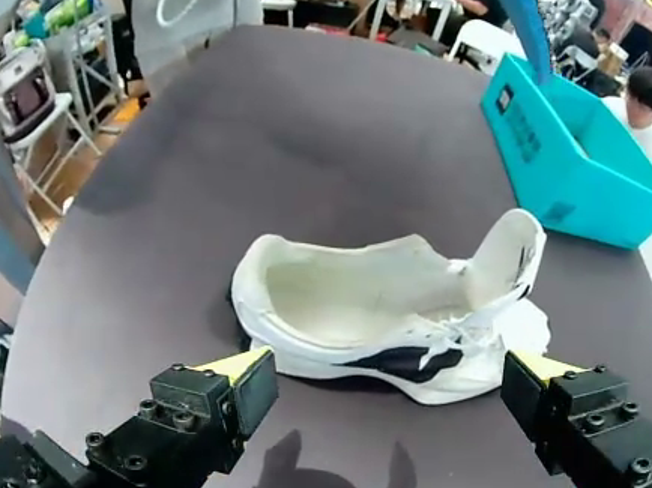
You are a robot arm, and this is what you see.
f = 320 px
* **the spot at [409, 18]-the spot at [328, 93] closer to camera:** the spot at [328, 93]
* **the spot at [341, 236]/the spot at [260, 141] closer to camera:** the spot at [341, 236]
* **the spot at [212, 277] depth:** 0.304 m
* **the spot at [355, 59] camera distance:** 0.630 m
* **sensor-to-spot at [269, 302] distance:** 0.193 m
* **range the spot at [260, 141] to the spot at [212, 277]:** 0.214 m
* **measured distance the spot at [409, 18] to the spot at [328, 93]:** 2.586 m
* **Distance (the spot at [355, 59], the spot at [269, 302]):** 0.635 m
